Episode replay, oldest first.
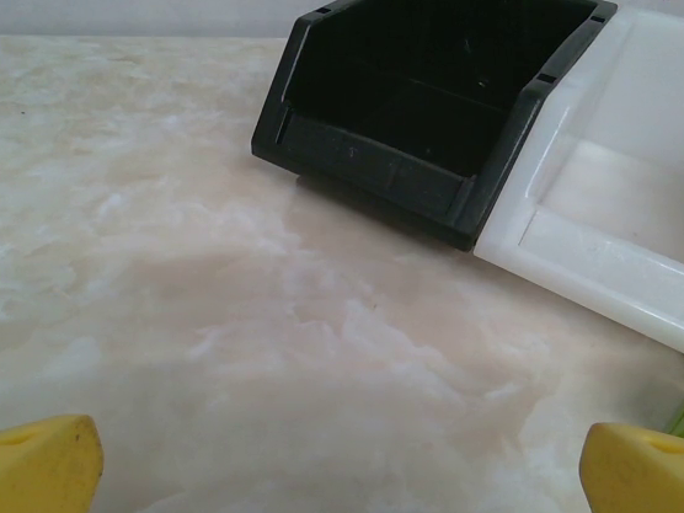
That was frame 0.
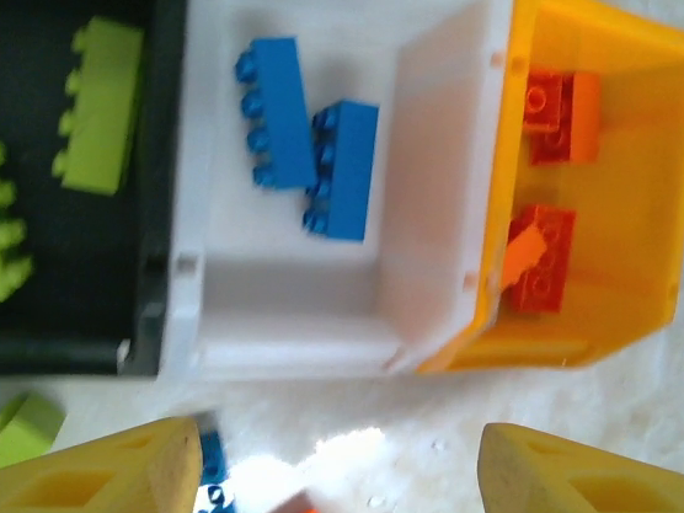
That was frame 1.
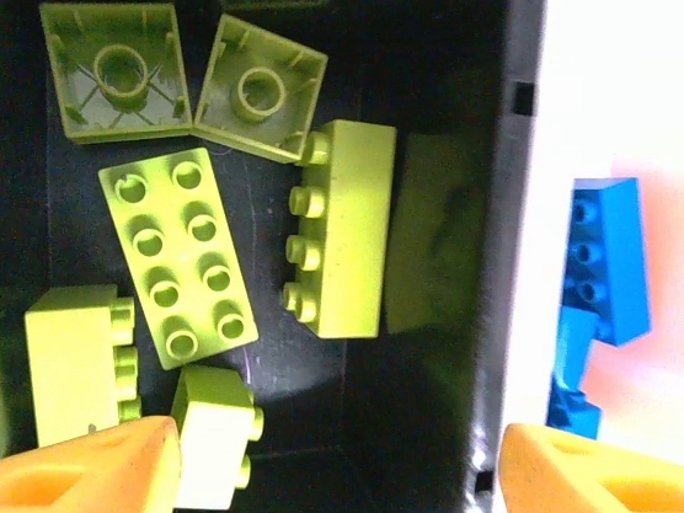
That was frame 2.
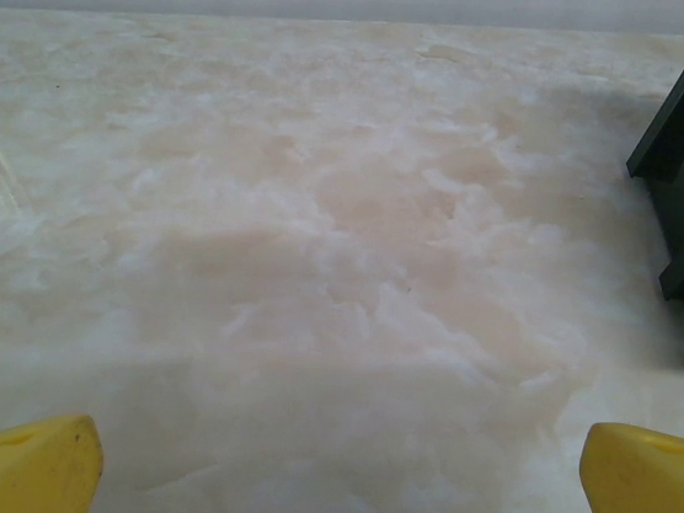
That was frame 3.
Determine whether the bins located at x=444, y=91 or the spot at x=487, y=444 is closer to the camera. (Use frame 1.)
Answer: spot at x=487, y=444
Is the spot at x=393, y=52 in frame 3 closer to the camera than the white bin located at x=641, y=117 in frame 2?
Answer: no
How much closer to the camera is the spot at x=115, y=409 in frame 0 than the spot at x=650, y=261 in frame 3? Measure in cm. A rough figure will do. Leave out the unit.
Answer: 6
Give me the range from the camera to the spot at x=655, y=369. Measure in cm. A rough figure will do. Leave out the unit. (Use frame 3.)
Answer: 19
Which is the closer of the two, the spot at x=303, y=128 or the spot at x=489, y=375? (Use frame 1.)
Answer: spot at x=303, y=128
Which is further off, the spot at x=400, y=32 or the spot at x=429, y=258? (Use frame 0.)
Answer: spot at x=400, y=32
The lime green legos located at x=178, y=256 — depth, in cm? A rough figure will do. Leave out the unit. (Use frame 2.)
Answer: 14
